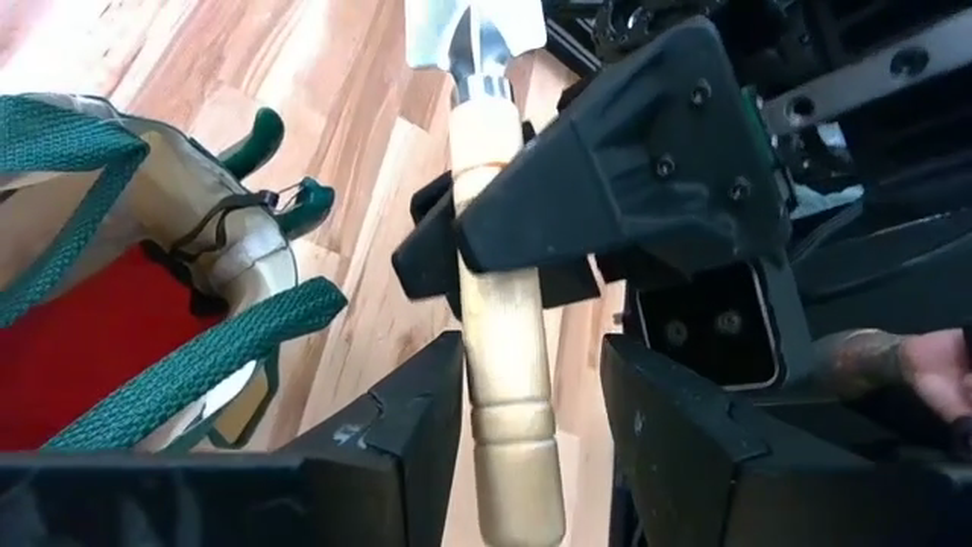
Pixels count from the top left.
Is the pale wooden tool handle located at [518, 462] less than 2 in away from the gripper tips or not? Yes.
